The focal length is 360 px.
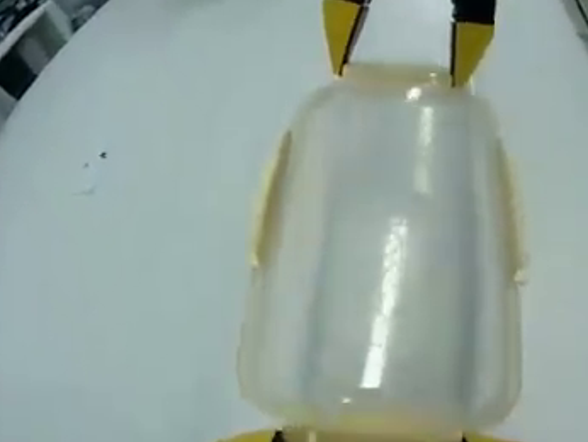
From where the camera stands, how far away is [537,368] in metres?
0.183

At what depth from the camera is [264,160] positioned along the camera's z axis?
1.073ft

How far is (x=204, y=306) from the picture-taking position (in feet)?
0.892

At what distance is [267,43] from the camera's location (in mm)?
434

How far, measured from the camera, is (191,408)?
236 mm

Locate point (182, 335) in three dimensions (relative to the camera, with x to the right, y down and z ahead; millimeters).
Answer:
(-91, 86, 266)

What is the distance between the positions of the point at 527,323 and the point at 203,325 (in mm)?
239

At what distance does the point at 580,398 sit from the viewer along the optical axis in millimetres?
162

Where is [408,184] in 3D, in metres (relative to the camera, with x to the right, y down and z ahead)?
(0.060, -0.020, 0.184)

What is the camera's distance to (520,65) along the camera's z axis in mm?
318

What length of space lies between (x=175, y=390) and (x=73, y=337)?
0.464ft

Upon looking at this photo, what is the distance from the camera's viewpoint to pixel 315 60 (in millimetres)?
388

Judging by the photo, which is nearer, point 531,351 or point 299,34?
point 531,351

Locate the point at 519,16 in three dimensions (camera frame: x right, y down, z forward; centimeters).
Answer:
(28.7, -30.0, 36.9)

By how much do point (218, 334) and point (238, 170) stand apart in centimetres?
14.7

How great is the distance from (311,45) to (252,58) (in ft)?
0.246

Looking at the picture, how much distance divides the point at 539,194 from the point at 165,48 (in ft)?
1.843

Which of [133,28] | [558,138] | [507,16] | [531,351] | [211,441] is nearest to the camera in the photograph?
[531,351]

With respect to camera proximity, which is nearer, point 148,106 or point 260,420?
point 260,420

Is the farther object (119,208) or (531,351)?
(119,208)

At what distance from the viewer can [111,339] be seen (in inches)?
11.18

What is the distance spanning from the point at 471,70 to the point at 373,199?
0.300ft

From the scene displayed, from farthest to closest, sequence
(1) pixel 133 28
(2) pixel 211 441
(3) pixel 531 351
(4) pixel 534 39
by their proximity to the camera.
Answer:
(1) pixel 133 28
(4) pixel 534 39
(2) pixel 211 441
(3) pixel 531 351
